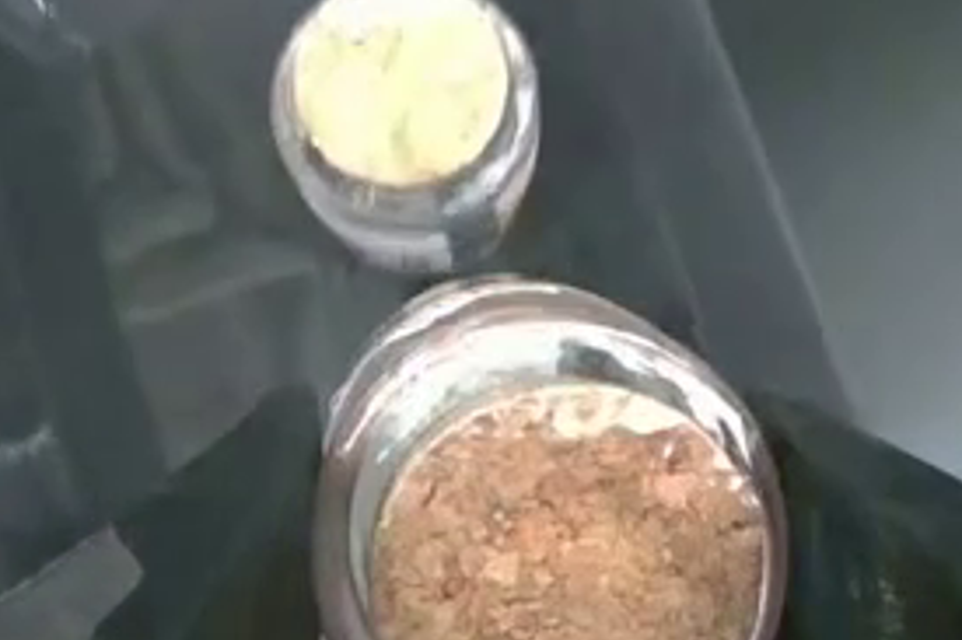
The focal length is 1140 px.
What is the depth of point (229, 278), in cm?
22.1
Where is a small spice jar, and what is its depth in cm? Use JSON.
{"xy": [404, 71], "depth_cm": 15.4}
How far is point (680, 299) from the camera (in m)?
0.216
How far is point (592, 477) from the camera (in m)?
0.081
